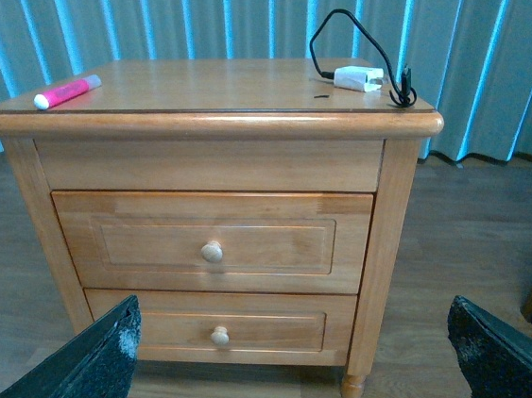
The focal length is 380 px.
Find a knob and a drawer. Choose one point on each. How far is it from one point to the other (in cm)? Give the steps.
Knob: pixel (212, 253), depth ≈ 44.9 cm
Drawer: pixel (291, 243), depth ≈ 45.5 cm
Offset across the image ≈ 9.6 cm
Depth offset = 45.5 - 44.9 = 0.6 cm
Total distance = √(offset across the image² + depth offset²) = √(9.6² + 0.6²) = 9.6 cm
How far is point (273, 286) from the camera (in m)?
0.492
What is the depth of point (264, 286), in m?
0.493
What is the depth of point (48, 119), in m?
0.381
